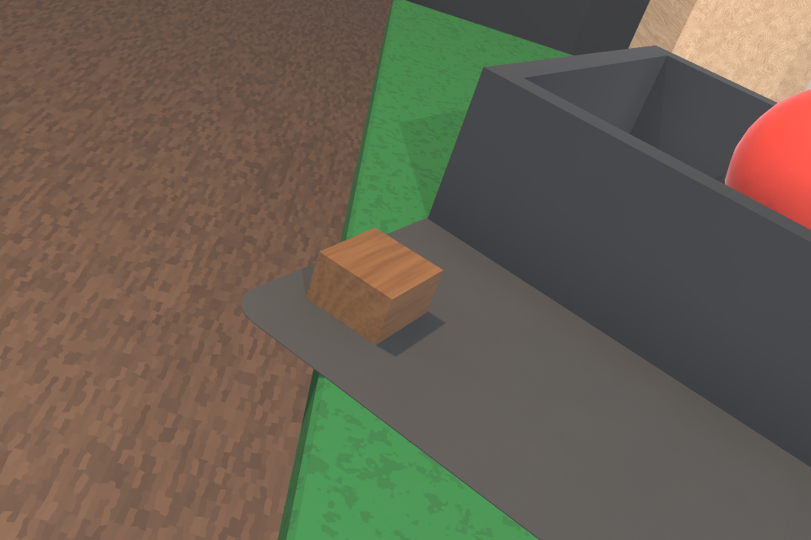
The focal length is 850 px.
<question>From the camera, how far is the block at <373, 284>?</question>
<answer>roughly 0.290 metres</answer>
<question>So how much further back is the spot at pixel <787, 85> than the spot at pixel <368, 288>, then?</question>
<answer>roughly 1.471 metres</answer>
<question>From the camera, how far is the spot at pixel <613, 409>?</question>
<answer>roughly 0.307 metres</answer>
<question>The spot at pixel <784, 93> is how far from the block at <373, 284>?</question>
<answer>roughly 1.725 metres</answer>
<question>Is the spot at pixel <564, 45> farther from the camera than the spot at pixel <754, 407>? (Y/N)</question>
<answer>Y</answer>
